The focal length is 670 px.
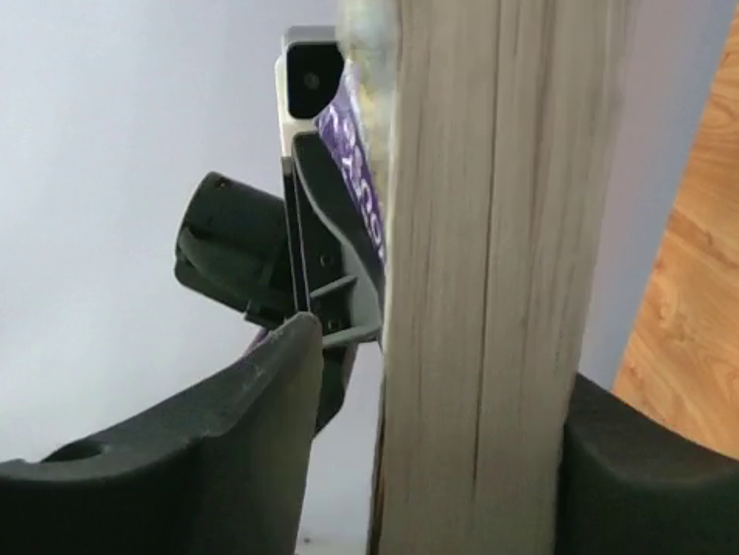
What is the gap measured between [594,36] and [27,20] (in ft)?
2.703

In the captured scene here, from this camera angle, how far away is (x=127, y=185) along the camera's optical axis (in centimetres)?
79.5

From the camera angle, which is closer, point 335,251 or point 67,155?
point 335,251

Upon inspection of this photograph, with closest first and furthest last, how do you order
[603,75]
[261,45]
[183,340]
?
[603,75] < [261,45] < [183,340]

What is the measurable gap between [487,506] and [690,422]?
0.543 m

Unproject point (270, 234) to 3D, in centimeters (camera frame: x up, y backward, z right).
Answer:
(2.5, -38.7, -5.5)

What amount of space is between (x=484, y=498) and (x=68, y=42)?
2.633 feet

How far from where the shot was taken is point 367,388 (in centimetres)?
84.5

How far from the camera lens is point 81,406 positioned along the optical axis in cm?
88.2

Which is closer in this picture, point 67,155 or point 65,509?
point 65,509

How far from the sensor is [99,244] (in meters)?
0.818

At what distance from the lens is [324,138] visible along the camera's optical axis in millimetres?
316

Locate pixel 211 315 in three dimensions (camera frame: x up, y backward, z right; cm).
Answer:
(-4.4, -82.2, -18.6)

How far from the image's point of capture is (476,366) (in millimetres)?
91

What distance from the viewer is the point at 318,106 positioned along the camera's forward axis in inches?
13.19

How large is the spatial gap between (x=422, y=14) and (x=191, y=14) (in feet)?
2.382

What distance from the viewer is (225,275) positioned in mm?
397

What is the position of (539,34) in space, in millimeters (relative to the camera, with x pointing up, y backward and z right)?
(31, -81, 22)

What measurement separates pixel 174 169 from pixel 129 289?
0.519ft

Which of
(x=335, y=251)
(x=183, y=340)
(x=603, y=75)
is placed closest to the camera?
(x=603, y=75)

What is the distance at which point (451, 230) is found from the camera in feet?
0.287

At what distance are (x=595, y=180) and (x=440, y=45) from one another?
27 mm

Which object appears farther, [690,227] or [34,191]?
[34,191]
